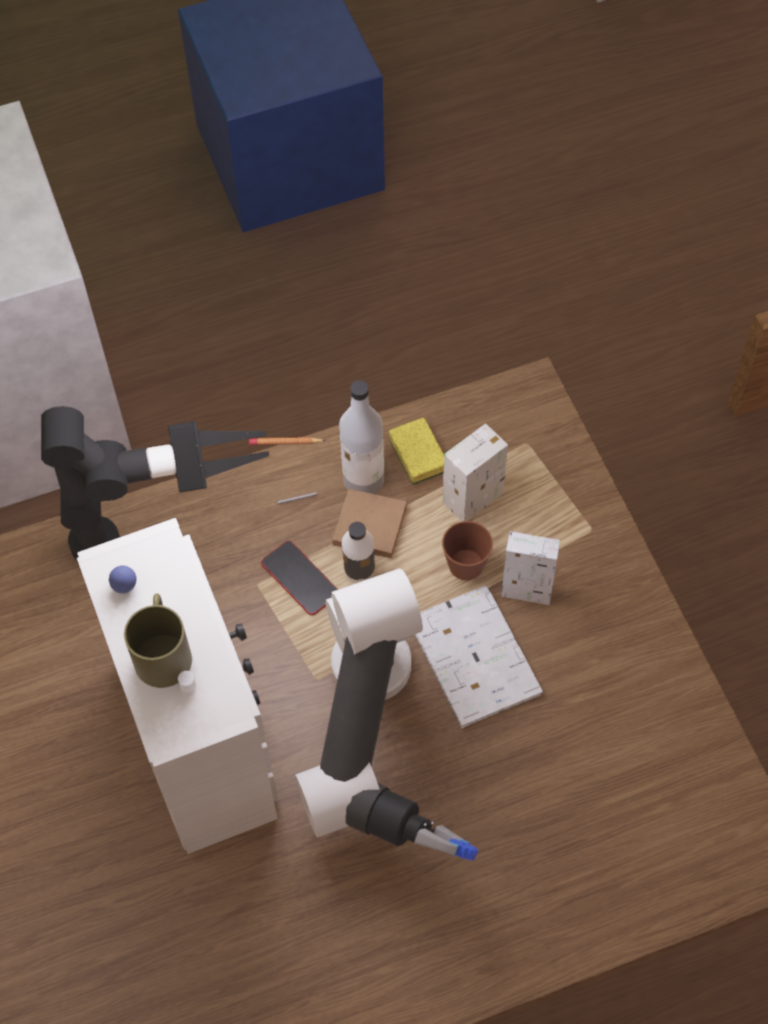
### Which is further off, the ball at pixel (122, 579) or the book at pixel (476, 657)?
That would be the book.

### is the box at pixel (530, 568) closer than 110 centimeters to the camera
Return a boolean.
false

### How much larger is the depth of the point at (413, 394) than that of the point at (361, 461)?
The point at (413, 394) is 127 centimeters farther back.

### Which one is more in the foreground, the point at (318, 770) or the point at (79, 250)?
The point at (318, 770), by the look of it.

### Estimate the distance from the camera to the bottle at pixel (362, 443).
Looks like 281 centimeters.

